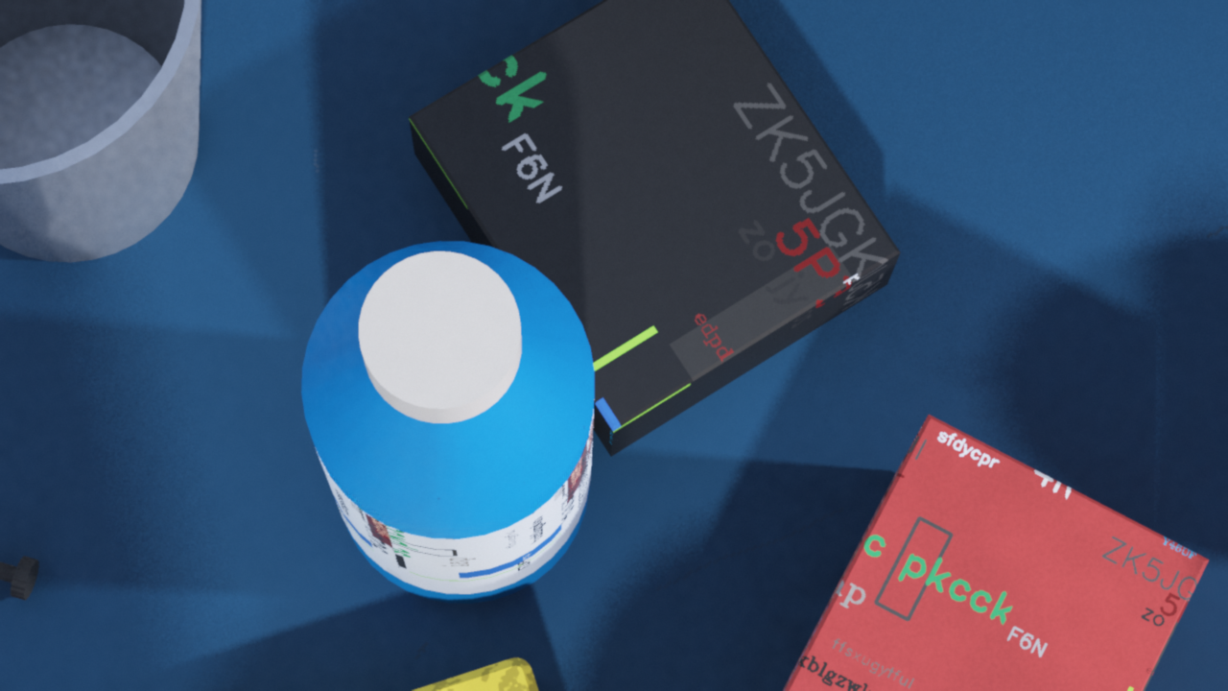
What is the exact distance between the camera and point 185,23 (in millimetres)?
617

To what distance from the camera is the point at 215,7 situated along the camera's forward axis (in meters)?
0.732

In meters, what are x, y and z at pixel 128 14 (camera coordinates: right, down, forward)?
(-0.113, -0.077, 0.712)

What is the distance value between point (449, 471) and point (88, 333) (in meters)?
0.156

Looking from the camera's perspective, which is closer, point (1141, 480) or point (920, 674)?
point (920, 674)

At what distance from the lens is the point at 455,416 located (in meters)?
0.570

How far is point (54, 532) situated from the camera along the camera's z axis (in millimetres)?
702

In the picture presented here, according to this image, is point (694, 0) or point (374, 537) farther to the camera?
point (694, 0)

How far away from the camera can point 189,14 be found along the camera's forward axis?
61.8cm

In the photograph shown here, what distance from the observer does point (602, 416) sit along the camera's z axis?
26.86 inches

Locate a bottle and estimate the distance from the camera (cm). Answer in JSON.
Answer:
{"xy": [453, 418], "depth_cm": 57.1}

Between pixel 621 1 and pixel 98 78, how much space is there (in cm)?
12.7

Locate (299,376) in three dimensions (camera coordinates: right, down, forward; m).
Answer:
(-0.073, 0.007, 0.711)

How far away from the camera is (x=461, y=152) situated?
2.272 feet

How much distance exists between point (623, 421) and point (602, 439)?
0.024 m

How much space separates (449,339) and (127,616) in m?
0.168

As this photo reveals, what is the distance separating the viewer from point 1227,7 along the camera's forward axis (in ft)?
2.415
